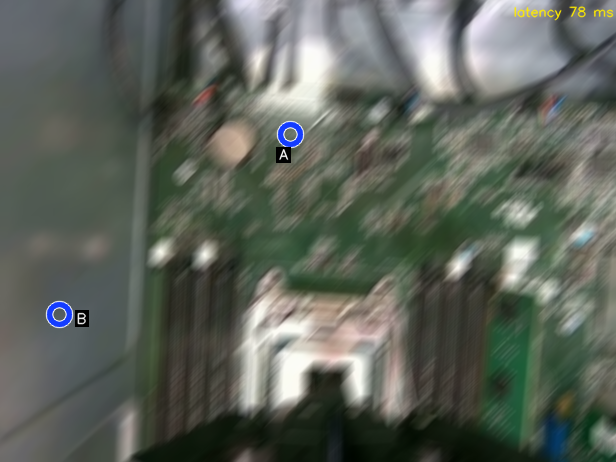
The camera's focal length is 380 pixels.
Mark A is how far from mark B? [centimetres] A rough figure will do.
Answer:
Just about 12 cm.
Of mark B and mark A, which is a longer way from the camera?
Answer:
Mark A, I'd say.
